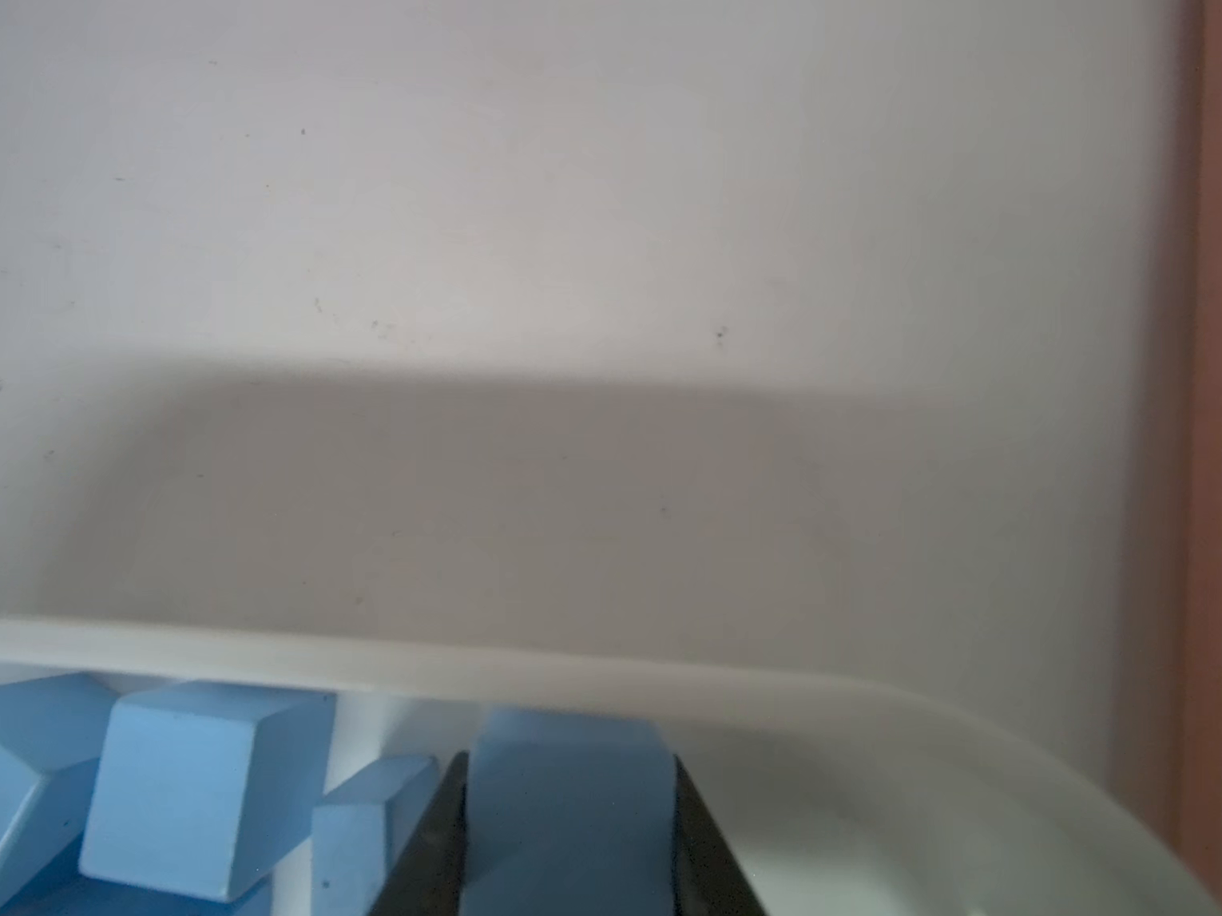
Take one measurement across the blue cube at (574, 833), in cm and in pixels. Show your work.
Real span ≈ 2.9 cm
Edge pixels: (468, 833), (672, 834)
Span in the image = √((672 - 468)² + (834 - 833)²) = 204 px
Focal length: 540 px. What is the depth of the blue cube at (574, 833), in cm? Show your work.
Depth = focal length · real span / span in the image = 540 · 2.9 / 204 = 7.7 cm
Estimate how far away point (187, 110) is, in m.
0.167
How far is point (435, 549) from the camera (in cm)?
13.4
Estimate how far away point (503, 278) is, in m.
0.146
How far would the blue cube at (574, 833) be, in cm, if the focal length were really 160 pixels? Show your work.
Depth = focal length · real span / span in the image = 160 · 2.9 / 204 = 2.3 cm
